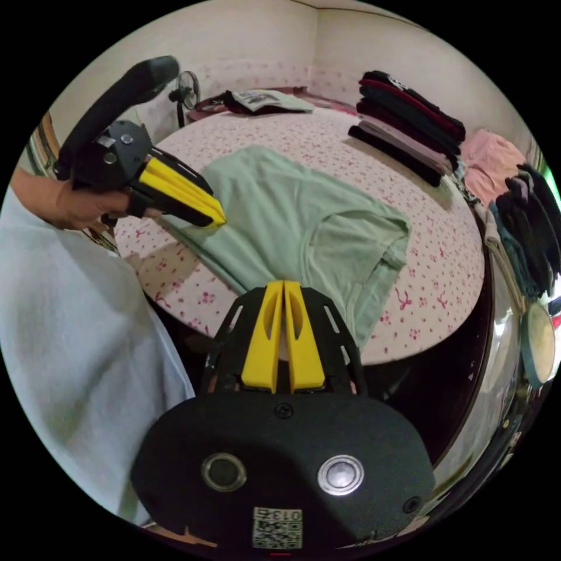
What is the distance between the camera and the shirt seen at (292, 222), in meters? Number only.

0.217

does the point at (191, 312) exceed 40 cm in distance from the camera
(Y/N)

N

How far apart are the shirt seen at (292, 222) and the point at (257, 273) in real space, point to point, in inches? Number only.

3.6

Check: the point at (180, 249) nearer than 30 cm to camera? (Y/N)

Y

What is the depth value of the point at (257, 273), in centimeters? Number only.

18.7

